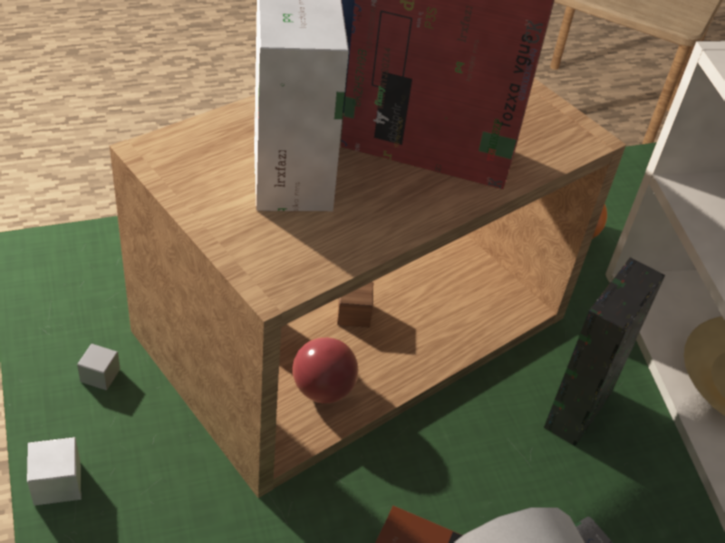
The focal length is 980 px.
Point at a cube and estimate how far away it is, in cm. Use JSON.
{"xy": [356, 307], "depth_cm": 105.3}
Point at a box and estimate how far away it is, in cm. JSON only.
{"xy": [603, 349], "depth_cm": 91.0}
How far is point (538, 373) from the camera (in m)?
1.077
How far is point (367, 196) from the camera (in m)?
0.866
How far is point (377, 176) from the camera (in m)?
0.887
